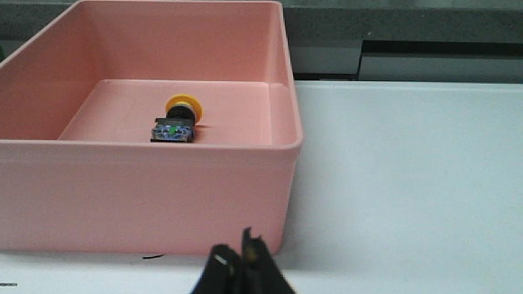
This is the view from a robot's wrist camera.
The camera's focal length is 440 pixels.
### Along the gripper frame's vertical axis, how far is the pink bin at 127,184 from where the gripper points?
Go 4.5 cm down.

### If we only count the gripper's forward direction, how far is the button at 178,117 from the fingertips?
That'd be 32.2 cm.

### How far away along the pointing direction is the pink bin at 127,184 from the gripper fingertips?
About 15.8 cm, forward only.

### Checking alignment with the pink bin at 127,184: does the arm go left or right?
Left, as far as I can tell.

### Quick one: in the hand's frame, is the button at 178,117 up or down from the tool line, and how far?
It's 4.7 cm down.

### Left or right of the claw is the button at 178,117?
I'm going with left.

